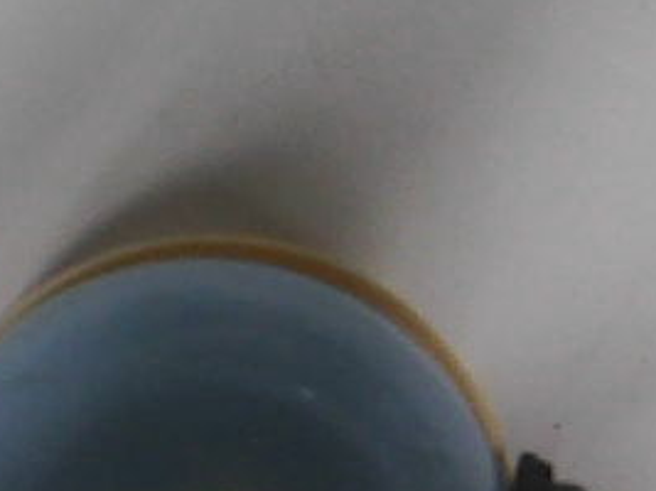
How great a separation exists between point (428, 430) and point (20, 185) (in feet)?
0.22

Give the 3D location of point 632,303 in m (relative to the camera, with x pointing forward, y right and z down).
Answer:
(0.156, 0.038, 0.007)

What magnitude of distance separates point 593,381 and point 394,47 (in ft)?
0.16

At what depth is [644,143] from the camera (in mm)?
158

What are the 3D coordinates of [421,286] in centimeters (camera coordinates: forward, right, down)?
(15.3, 1.2, 0.5)

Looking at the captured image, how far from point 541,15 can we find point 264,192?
4.2 centimetres

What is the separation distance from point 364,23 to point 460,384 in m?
0.05

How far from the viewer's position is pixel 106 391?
0.10 meters

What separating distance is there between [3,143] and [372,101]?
4.6 cm

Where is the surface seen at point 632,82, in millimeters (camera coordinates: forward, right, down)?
(159, 38, -21)

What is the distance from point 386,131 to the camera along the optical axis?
0.504 feet

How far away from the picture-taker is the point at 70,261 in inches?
5.76

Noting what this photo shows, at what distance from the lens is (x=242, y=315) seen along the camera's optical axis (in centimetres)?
10.0

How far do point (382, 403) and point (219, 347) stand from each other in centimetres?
1.4

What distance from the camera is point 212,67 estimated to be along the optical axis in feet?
0.49

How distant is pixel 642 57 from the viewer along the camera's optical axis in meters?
0.16

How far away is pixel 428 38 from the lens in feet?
0.51

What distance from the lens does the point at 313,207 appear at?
151 mm
